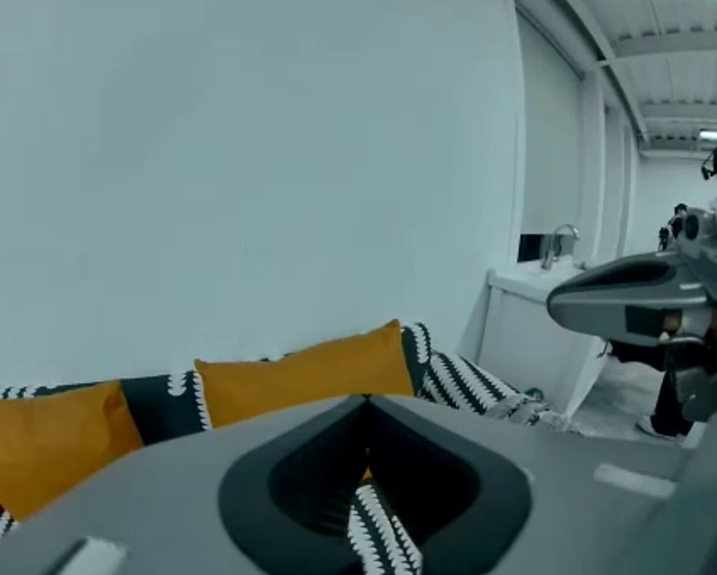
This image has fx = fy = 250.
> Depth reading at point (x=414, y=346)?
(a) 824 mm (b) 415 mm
(a)
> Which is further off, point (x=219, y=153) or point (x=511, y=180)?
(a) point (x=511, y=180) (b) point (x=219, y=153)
(a)
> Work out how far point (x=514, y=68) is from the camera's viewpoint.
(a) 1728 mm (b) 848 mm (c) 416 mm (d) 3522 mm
(b)
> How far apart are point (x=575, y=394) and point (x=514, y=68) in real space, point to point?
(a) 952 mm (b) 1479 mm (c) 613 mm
(b)
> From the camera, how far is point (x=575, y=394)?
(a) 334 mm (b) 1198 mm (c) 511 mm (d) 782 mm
(d)
